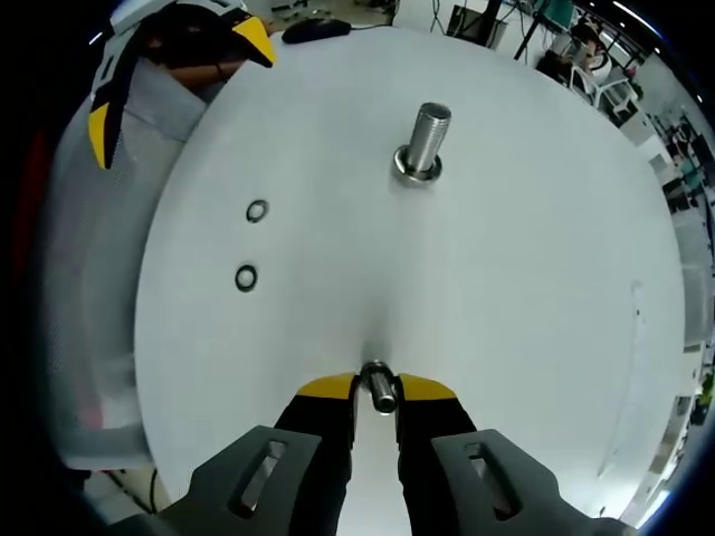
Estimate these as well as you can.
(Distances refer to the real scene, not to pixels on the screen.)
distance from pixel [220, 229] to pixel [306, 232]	2.8 in
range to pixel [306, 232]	6.2 in
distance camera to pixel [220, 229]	6.2 in
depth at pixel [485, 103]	7.8 in
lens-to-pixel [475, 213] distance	6.5 in
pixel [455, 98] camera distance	7.7 in
